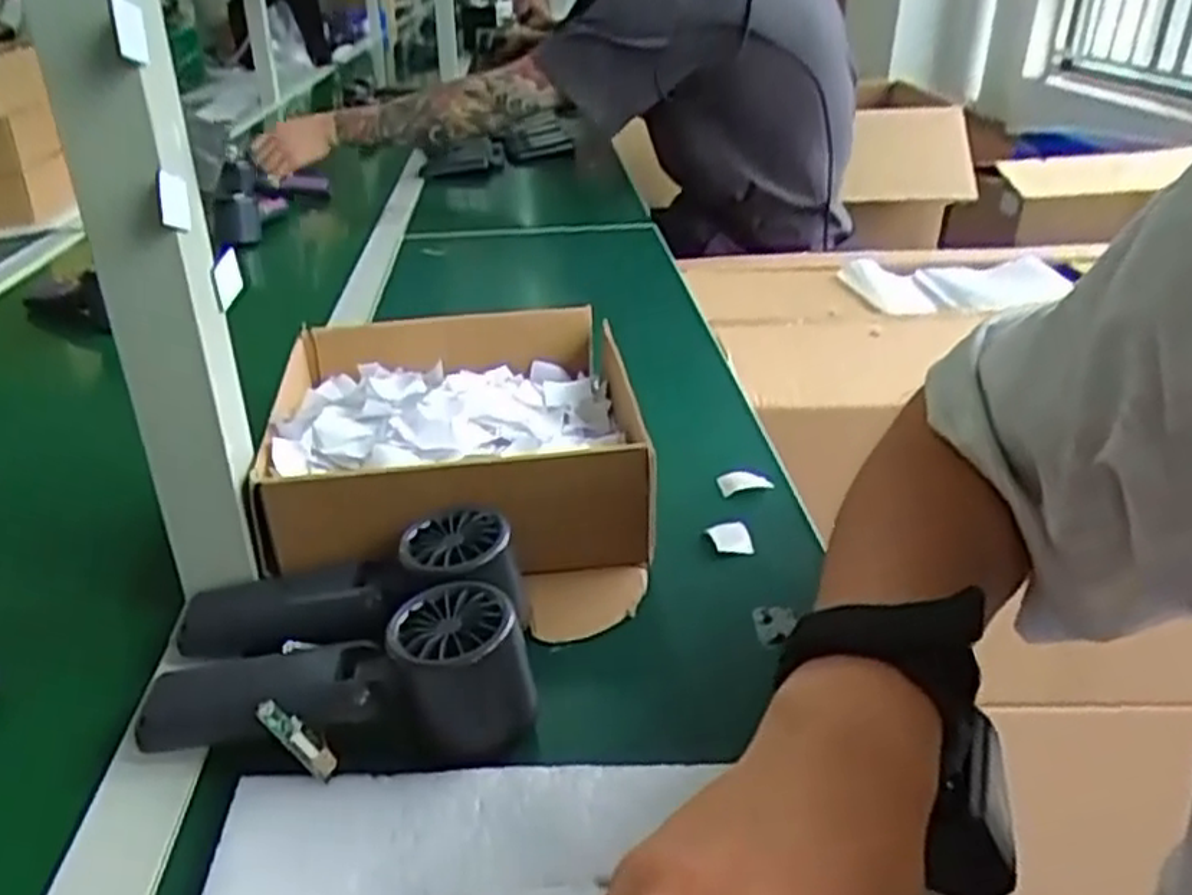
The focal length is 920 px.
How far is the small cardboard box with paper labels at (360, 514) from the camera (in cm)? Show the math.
Edge pixels: (250, 475), (657, 475)
True span ≈ 25.0 cm
Apparent span = 657 - 250 = 407 px
Depth = focal length * true span / apparent span = 920 * 25.0 / 407 = 56.5 cm
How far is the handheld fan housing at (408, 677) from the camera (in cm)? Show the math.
Edge pixels: (139, 749), (524, 639)
True span ≈ 16.6 cm
Apparent span = sqrt((524 - 139)^2 + (749 - 639)^2) = 400 px
Depth = focal length * true span / apparent span = 920 * 16.6 / 400 = 38.2 cm
